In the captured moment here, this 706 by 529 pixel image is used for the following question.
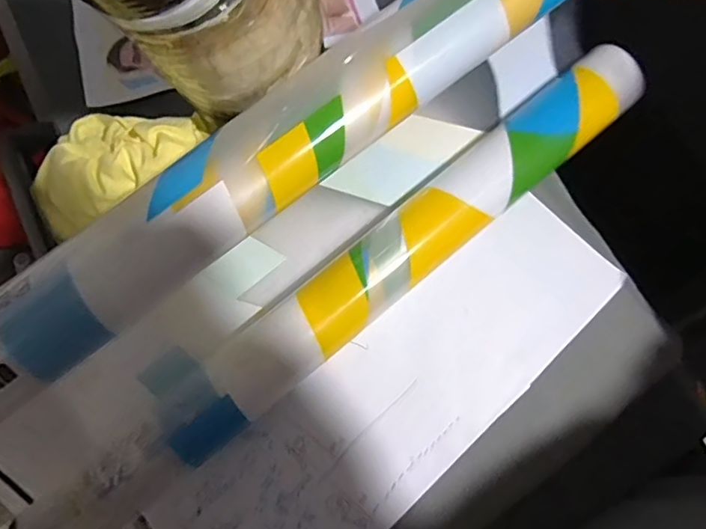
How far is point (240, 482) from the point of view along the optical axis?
1.291 ft

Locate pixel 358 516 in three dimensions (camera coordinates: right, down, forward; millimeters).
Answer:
(5, 183, 381)

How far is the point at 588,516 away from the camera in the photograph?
374 mm

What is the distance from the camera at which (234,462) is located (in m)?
0.396

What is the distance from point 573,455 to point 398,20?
0.330m

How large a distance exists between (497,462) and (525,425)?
0.116 feet

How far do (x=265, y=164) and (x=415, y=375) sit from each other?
21.2 centimetres

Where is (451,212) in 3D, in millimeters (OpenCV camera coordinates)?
(77, -40, 404)

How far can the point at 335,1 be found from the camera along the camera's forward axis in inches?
20.47

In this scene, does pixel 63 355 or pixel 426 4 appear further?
pixel 426 4

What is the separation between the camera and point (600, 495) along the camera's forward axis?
0.378 metres

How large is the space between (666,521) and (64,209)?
0.491 m

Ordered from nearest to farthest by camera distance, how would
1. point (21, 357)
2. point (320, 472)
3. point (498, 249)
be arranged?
point (21, 357) < point (320, 472) < point (498, 249)

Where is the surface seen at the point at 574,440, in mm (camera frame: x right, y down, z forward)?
(167, 132, 394)

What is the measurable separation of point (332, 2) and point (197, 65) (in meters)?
0.248

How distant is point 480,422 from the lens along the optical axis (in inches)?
15.68

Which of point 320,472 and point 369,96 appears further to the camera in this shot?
point 320,472

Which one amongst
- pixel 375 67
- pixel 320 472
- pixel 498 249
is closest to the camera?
pixel 375 67

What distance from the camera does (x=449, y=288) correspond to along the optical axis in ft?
1.427

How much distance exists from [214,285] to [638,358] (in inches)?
13.49

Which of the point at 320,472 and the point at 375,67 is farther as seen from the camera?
the point at 320,472

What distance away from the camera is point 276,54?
0.344 m

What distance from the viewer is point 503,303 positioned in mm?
433
